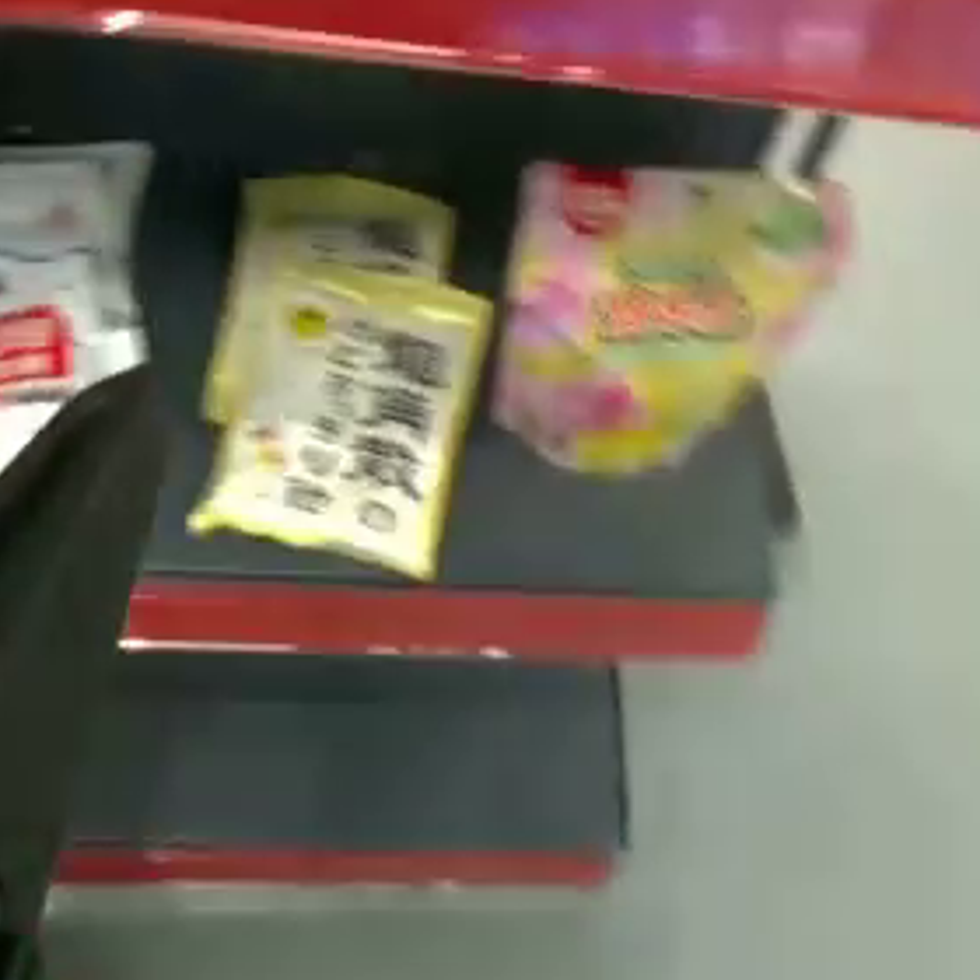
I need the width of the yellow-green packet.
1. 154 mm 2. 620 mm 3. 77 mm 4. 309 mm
1. 154 mm
